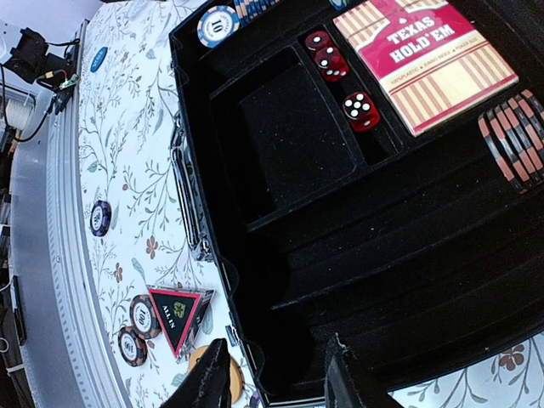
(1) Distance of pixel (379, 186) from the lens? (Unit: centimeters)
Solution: Estimated at 13.4 cm.
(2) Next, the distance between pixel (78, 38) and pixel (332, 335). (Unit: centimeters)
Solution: It's about 78.3 cm.
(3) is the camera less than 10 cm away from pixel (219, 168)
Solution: no
